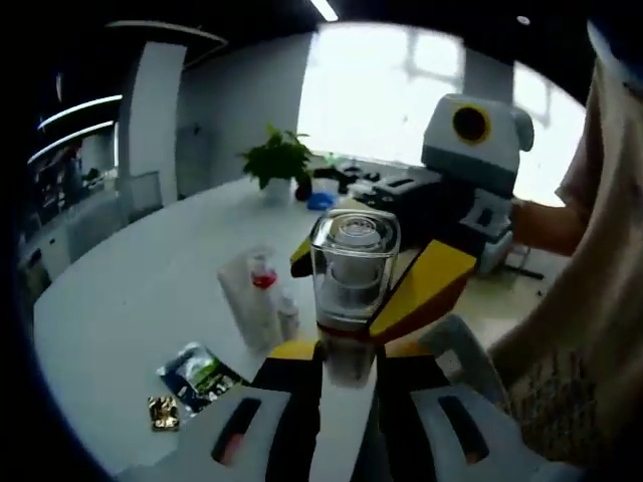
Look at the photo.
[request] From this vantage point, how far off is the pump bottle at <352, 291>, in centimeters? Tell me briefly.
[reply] Relative to the camera, the pump bottle at <352, 291> sits at a depth of 6.6 cm.
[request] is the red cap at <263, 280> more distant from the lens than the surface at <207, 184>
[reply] No
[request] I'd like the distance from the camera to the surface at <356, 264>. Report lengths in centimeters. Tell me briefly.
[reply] From where the picture was taken, the surface at <356, 264> is about 6.1 cm away.
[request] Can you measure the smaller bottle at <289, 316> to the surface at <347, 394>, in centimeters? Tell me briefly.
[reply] As the crow flies, the smaller bottle at <289, 316> to the surface at <347, 394> is 15.1 cm.
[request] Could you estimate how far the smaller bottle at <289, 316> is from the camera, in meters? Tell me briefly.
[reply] The camera is separated from the smaller bottle at <289, 316> by 0.301 m.
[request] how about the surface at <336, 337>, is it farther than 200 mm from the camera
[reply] No
